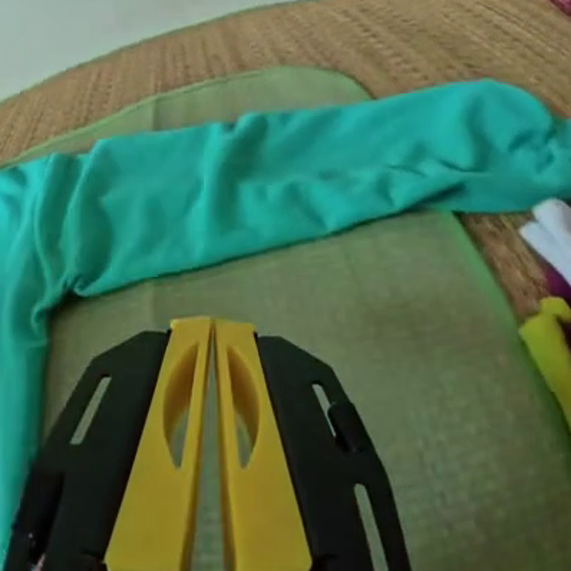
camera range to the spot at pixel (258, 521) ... 6.2 cm
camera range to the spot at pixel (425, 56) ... 45.5 cm
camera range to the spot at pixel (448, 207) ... 28.8 cm
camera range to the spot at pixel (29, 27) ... 57.8 cm
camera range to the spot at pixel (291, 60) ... 49.1 cm
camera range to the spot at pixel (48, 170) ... 40.0 cm
